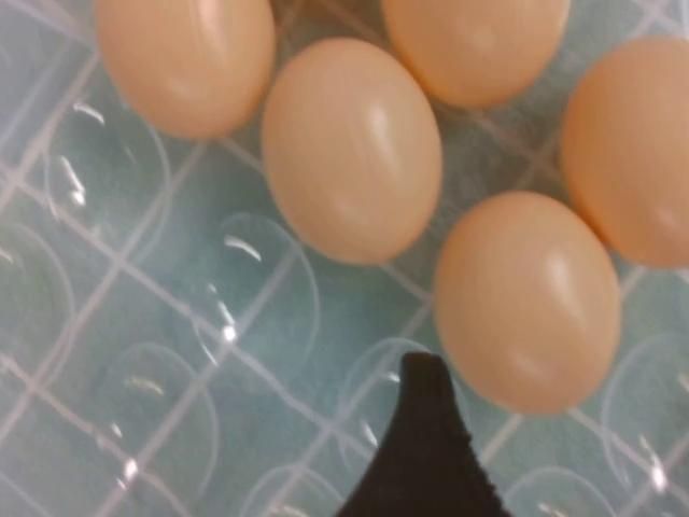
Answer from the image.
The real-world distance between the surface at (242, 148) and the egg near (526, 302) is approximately 95 millimeters.
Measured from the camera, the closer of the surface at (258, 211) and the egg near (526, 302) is the egg near (526, 302).
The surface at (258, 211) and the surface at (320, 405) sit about 62 millimeters from each other.
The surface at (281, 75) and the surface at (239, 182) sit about 42 millimeters from each other.
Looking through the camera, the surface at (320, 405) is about 199 millimeters away.
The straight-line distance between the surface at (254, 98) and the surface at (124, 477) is 126 millimeters.
